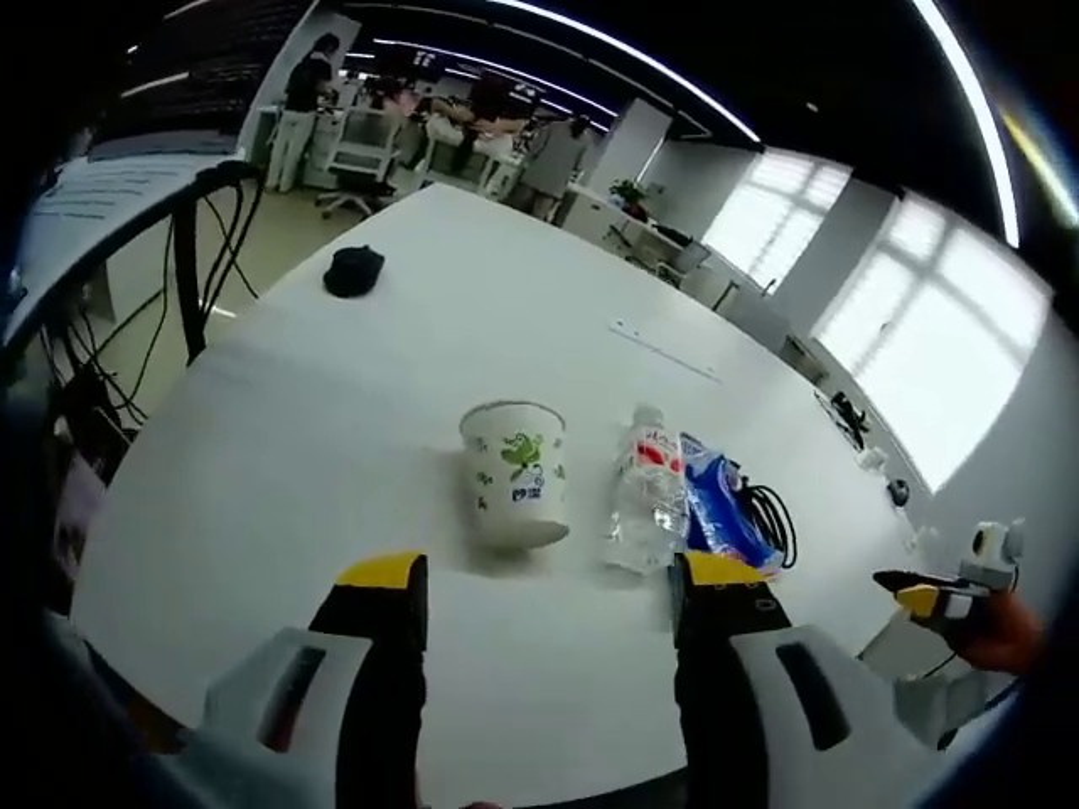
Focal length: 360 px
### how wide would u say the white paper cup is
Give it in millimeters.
60

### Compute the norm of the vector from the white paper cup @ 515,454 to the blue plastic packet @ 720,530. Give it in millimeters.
215

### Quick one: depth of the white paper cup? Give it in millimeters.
207

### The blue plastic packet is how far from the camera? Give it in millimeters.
286

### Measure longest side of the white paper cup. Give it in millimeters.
91

